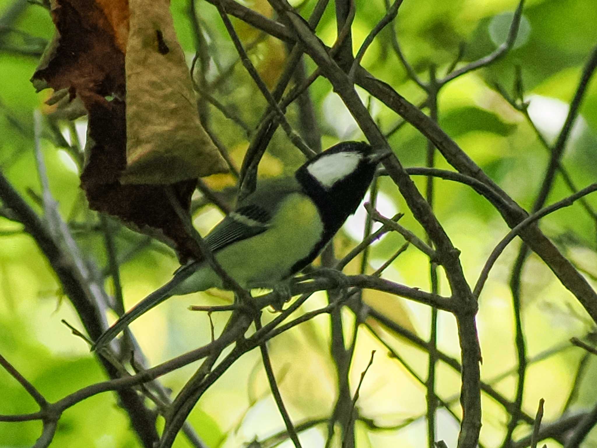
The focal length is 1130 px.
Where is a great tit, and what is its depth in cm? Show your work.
Position in the image: (275, 227)
Opposite edges: (94, 347), (385, 153)
Size in the image = √((385 − 94)² + (347 − 153)²) = 350 px
Real size ≈ 13.3 cm
Depth = focal length × real size ÷ size in the image = 1130 × 13.3 ÷ 350 = 42.9 cm
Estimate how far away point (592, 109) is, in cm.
44.9
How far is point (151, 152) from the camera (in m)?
0.274
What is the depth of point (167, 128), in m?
0.277
